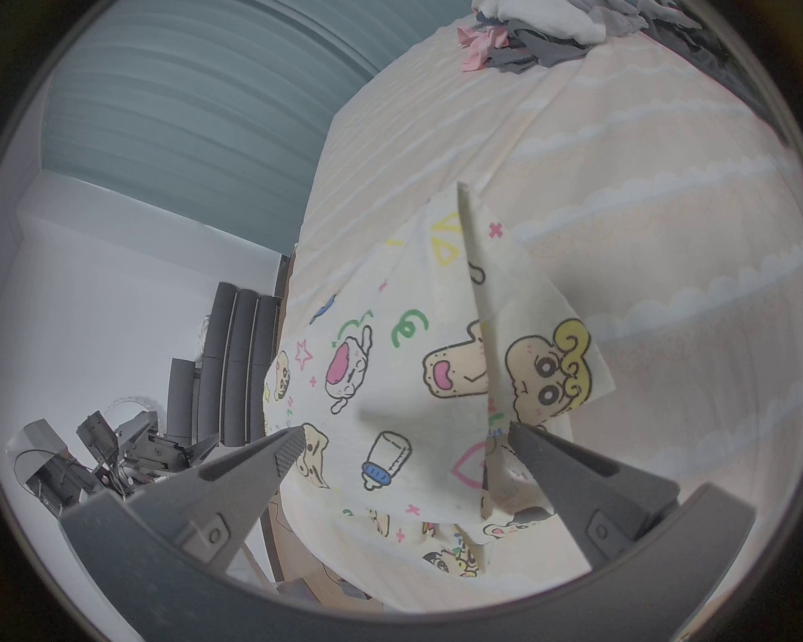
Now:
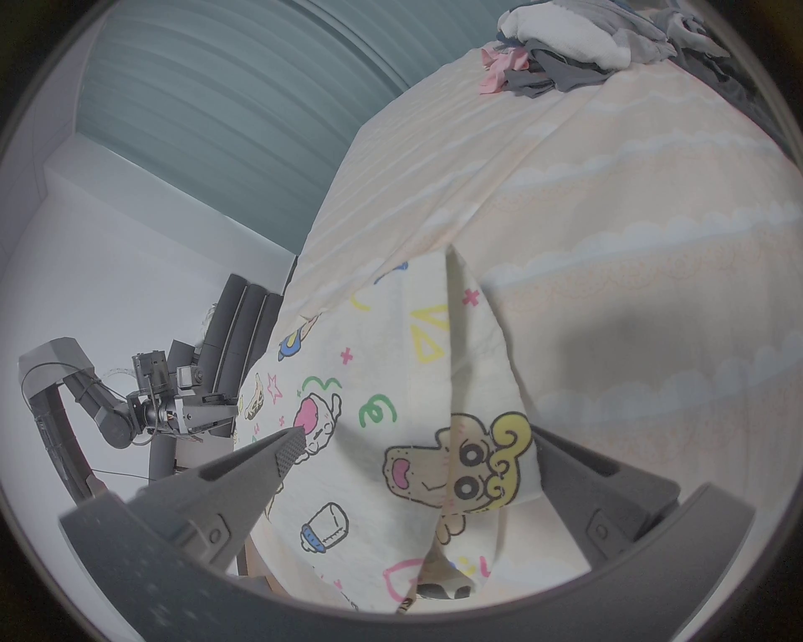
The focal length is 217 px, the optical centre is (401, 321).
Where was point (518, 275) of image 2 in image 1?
[541, 228]
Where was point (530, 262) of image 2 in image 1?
[549, 217]
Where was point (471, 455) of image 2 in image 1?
[545, 367]
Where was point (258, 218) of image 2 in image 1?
[240, 223]
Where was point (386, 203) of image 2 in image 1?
[390, 183]
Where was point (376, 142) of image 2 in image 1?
[360, 128]
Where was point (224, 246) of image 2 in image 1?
[210, 255]
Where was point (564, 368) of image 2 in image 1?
[595, 296]
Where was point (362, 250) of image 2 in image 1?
[374, 228]
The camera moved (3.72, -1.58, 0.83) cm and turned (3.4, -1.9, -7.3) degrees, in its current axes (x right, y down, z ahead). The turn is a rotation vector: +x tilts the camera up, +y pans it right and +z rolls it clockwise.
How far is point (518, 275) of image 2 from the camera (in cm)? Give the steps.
In image 1: (541, 228)
Lens distortion: too large to triangulate
Depth by eye ≈ 11.5 cm
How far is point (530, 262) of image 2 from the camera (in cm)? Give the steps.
In image 1: (549, 217)
Lens distortion: too large to triangulate
Depth by eye ≈ 11.2 cm
